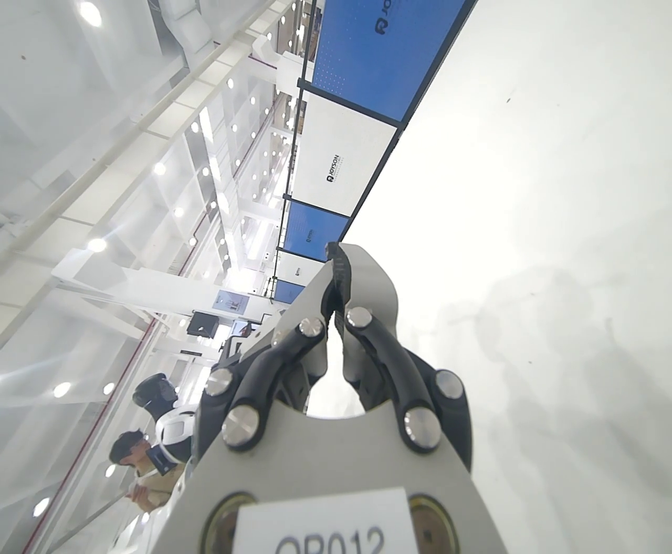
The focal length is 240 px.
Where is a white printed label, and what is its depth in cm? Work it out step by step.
Pixel: (323, 519)
Endpoints: (237, 520), (411, 520)
Span in the image = 411 - 237 = 174 px
Real span ≈ 3.5 cm
Depth = focal length · real span / span in the image = 240 · 3.5 / 174 = 4.8 cm
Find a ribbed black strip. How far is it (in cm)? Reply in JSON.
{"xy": [339, 263], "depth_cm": 11.1}
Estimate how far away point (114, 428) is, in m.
3.96
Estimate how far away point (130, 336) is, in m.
4.15
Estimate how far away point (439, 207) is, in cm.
24.2
